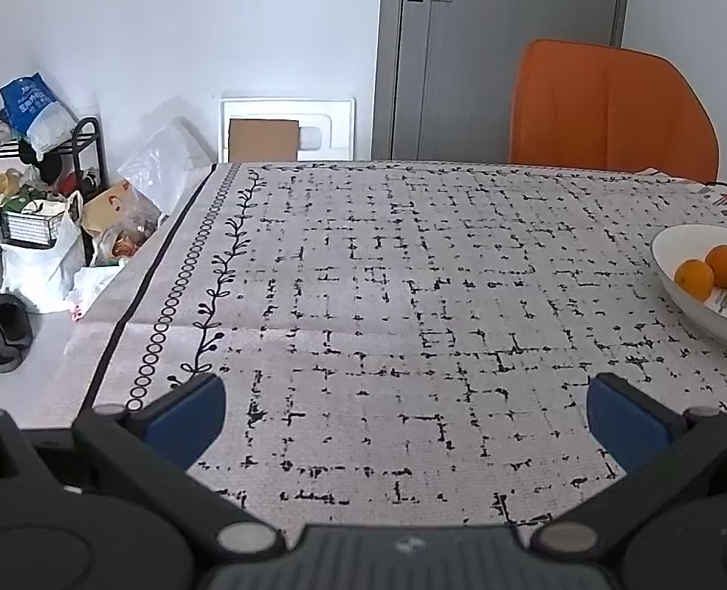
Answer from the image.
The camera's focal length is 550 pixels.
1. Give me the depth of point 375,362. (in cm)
About 35.9 centimetres from the camera.
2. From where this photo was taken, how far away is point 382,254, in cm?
The camera is 47.1 centimetres from point 382,254.
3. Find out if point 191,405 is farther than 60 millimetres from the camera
Yes
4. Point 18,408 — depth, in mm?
I'd estimate 1263 millimetres.
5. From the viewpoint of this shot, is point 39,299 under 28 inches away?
No
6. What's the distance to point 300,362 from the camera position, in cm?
Looks like 35.6 centimetres.
